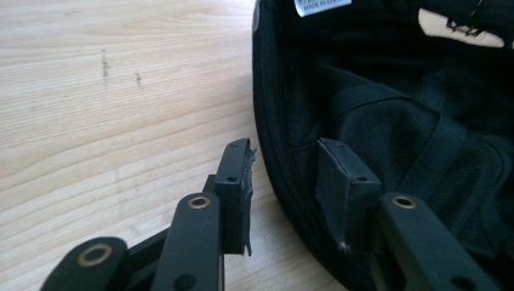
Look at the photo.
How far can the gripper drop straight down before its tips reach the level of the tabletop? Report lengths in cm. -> The drop is 3.4 cm.
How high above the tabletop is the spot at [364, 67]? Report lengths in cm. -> Its height is 1.5 cm.
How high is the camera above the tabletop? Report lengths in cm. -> It's 13.4 cm up.
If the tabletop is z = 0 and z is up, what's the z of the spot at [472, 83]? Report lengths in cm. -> Its height is 1.8 cm.
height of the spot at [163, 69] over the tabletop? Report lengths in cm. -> Its height is 0.0 cm.
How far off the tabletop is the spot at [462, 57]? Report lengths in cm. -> It's 2.6 cm up.
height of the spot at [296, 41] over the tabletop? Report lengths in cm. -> It's 3.0 cm up.
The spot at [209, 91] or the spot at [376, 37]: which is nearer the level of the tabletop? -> It's the spot at [209, 91].
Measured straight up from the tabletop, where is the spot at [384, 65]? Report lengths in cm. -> Its height is 1.6 cm.
